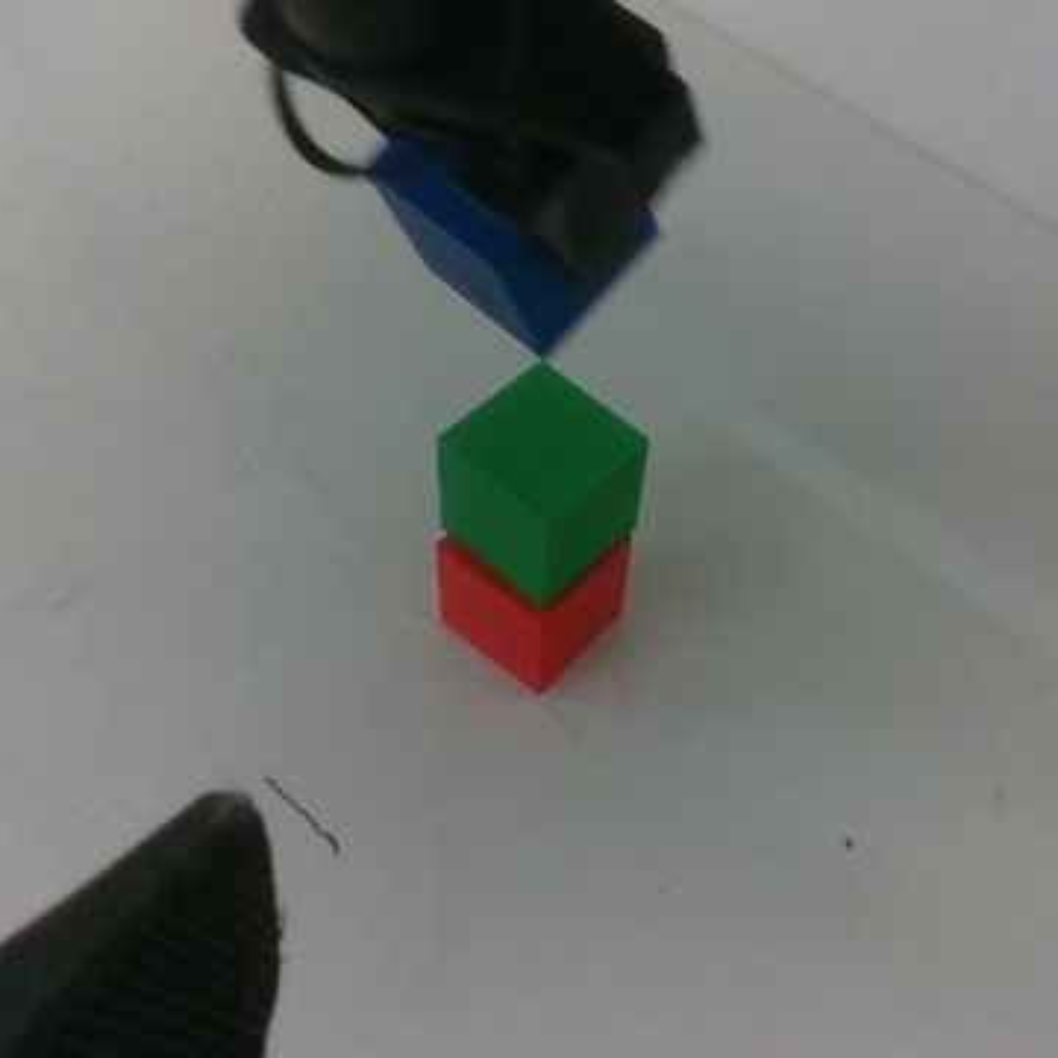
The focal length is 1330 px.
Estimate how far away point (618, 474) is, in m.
0.429
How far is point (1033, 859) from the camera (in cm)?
47.2
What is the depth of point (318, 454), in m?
0.546
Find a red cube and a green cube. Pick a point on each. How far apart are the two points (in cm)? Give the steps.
Red cube: pixel (530, 636), depth ≈ 46.7 cm
Green cube: pixel (542, 456), depth ≈ 42.5 cm
Gap across the image ≈ 6.1 cm
Depth gap = 46.7 - 42.5 = 4.2 cm
Total distance = sqrt(gap across the image^2 + depth gap^2) = sqrt(6.1^2 + 4.2^2) = 7.4 cm
